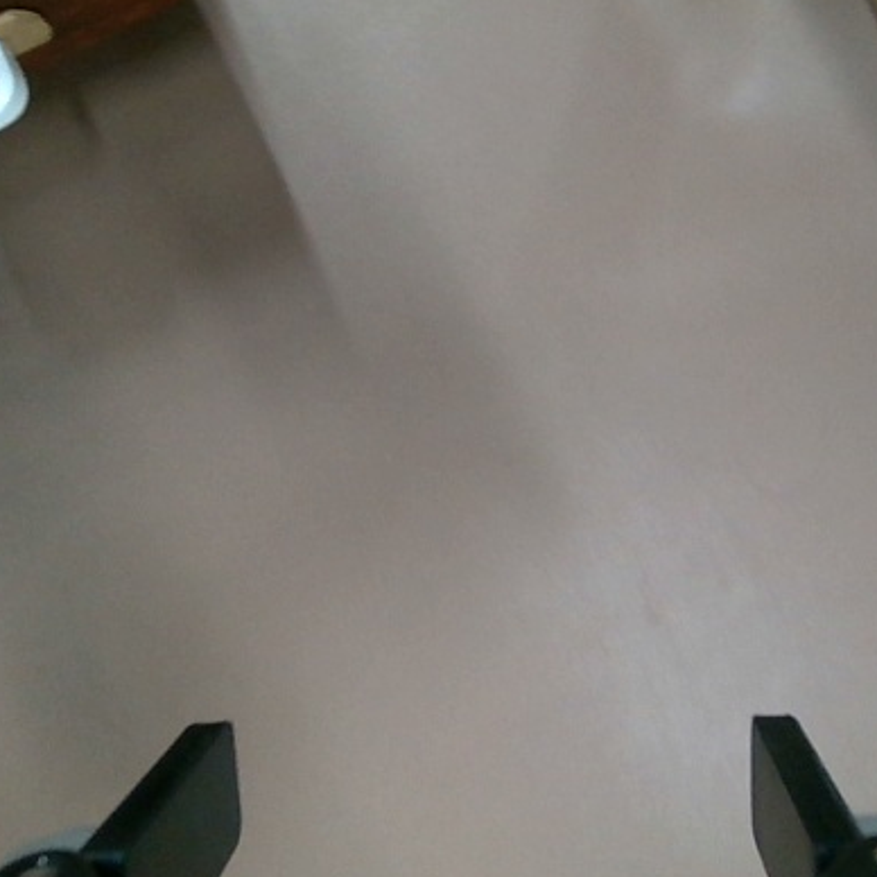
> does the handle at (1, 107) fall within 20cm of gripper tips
No
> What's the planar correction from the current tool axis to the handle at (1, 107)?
Left: 23.0cm, up: 16.9cm
